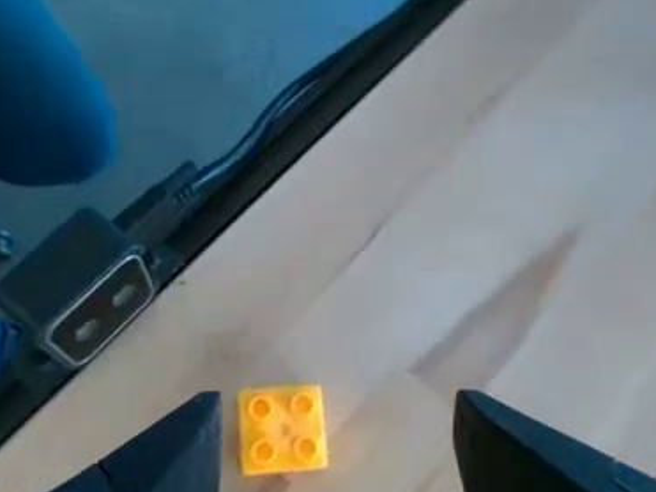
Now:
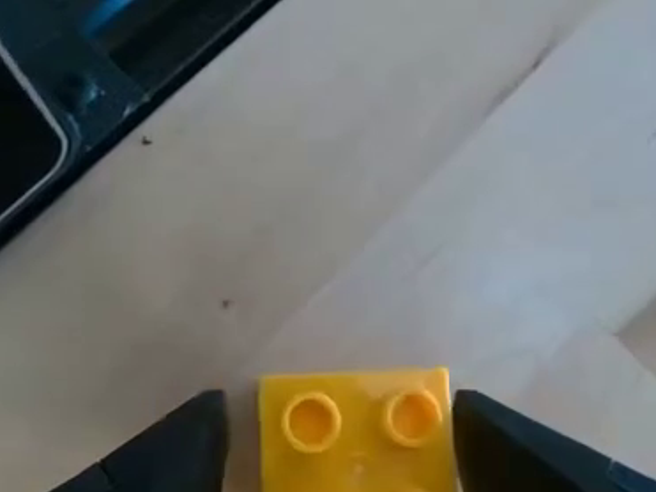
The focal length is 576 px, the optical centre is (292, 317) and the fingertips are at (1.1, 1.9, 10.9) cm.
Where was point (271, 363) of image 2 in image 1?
[245, 385]
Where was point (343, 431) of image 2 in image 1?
[274, 411]
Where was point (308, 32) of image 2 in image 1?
[260, 225]
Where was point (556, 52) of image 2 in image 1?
[385, 227]
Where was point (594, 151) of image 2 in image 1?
[400, 280]
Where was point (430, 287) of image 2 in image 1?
[318, 348]
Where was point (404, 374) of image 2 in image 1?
[299, 387]
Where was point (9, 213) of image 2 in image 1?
[125, 323]
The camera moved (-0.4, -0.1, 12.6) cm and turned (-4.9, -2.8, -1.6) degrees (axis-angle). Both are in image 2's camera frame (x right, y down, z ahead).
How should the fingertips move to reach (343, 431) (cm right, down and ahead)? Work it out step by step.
Same point in image 1: (274, 411)
Lens distortion: small
Without the rotation = (274, 411) rotated by (4.9, 2.8, 1.6) degrees = (300, 361)
Shift in y = 361 - 431 = -70 px
Pixels from centre = 361 - 317 = 44 px
Depth = (focal length * move down - pixels from centre * move ahead) / shift = (576 * (-0.1) - 44 * 12.6) / (-70) = (-57.6 - 554.4) / (-70) = -612 / (-70) = 8.7 cm
Right of the camera = (x - centre x) * depth / focal length = (343 - 292) * 8.7 / 576 = 0.8 cm
Down from the camera = (y - centre y) * depth / focal length = (431 - 317) * 8.7 / 576 = 1.7 cm
Offset = (right, down, depth) - fingertips = (0.8, 1.7, 8.7) - (1.1, 1.9, 10.9) = (-0.3, -0.2, -2.2) cm
If I closed now, would that point be between the fingertips? yes
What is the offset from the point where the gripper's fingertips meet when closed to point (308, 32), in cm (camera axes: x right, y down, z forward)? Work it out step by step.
Same point in image 1: (260, 225)
Lens distortion: small
Without the rotation = (260, 225) rotated by (4.9, 2.8, 1.6) degrees = (291, 173)
Shift in y = 173 - 32 = 141 px
Pixels from centre = 173 - 317 = -144 px
Depth = (focal length * move down - pixels from centre * move ahead) / shift = (576 * (-0.1) - (-144) * 12.6) / 141 = (-57.6 - (-1814.4)) / 141 = 1756.8 / 141 = 12.5 cm
Right of the camera = (x - centre x) * depth / focal length = (308 - 292) * 12.5 / 576 = 0.3 cm
Down from the camera = (y - centre y) * depth / focal length = (32 - 317) * 12.5 / 576 = -6.2 cm
Offset = (right, down, depth) - fingertips = (0.3, -6.2, 12.5) - (1.1, 1.9, 10.9) = (-0.8, -8.1, 1.6) cm
If I closed now, would that point be between the fingertips? no
